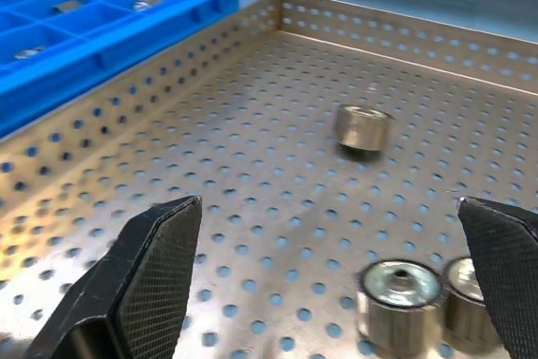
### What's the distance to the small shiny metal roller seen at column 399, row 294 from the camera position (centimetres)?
about 14.6 centimetres

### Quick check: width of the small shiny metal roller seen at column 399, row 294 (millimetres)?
about 33 millimetres

